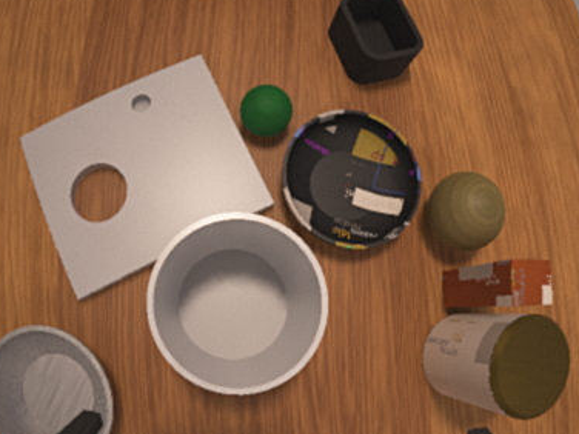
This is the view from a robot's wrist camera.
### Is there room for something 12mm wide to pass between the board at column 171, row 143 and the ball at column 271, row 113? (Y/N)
N

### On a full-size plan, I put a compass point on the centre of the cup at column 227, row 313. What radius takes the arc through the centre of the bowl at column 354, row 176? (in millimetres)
134

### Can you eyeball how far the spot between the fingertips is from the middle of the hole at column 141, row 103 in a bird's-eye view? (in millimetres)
216

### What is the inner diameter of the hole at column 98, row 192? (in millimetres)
48

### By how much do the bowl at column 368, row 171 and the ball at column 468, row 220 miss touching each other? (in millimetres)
10

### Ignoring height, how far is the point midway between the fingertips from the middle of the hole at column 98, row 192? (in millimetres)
167

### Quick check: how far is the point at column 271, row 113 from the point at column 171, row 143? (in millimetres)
83

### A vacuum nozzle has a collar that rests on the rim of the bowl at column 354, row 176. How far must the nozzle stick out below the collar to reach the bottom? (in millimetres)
28

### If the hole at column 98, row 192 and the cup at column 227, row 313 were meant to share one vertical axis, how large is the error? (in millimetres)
137

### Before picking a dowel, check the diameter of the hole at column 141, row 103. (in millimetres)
17

